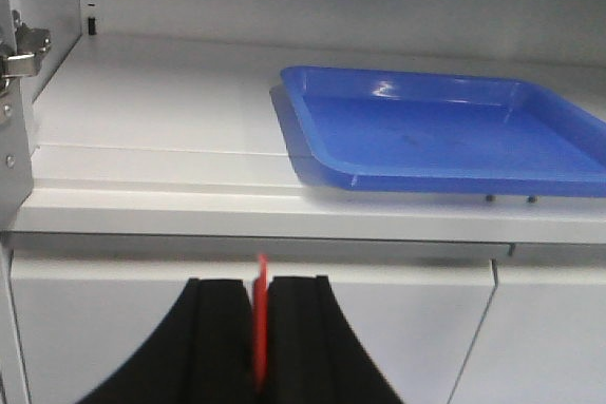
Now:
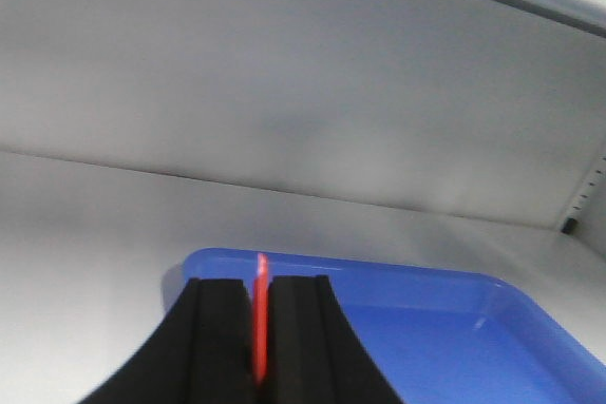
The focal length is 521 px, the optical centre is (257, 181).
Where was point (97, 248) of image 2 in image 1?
[229, 79]
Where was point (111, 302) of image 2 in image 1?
[240, 99]
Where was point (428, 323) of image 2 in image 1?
[460, 108]
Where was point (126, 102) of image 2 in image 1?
out of view
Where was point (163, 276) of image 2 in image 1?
[270, 91]
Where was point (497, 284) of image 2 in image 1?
[521, 82]
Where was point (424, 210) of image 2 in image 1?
[486, 58]
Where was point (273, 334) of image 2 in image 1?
on the gripper
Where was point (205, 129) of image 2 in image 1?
[295, 7]
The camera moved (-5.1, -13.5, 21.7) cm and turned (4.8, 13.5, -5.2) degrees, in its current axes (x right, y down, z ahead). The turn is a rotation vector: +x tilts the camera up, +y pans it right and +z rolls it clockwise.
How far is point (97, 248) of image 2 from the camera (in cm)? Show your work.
Match in image 1: (229, 79)
Lens distortion: small
With the camera's turn undone = (229, 79) rotated by (-4.8, -13.5, 5.2) degrees = (111, 113)
Shift in y = 113 - 248 = -135 px
Pixels from centre = 113 - 181 = -68 px
Depth = (focal length * move down - pixels from centre * move ahead) / shift = (521 * (-13.5) - (-68) * 21.7) / (-135) = (-7033.5 - (-1475.6)) / (-135) = -5557.9 / (-135) = 41.2 cm
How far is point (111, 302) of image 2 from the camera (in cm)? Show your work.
Match in image 1: (240, 99)
Lens distortion: small
With the camera's turn undone = (240, 99) rotated by (-4.8, -13.5, 5.2) degrees = (121, 134)
Shift in y = 134 - 302 = -168 px
Pixels from centre = 134 - 181 = -47 px
Depth = (focal length * move down - pixels from centre * move ahead) / shift = (521 * (-13.5) - (-47) * 21.7) / (-168) = (-7033.5 - (-1019.9)) / (-168) = -6013.6 / (-168) = 35.8 cm
